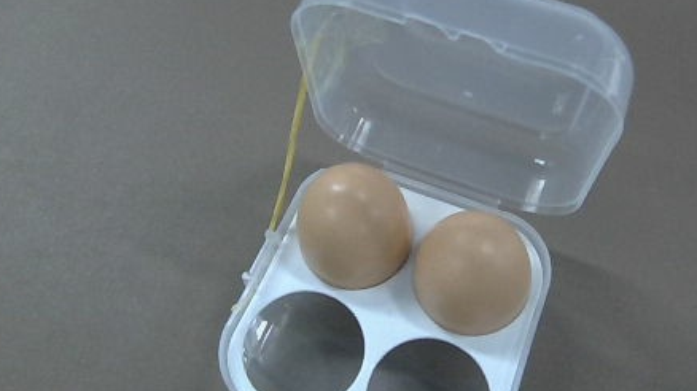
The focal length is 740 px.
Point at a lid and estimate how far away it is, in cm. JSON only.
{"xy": [484, 89], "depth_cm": 27.2}
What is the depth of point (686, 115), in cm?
35.6
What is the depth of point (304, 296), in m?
0.275
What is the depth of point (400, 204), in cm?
26.9
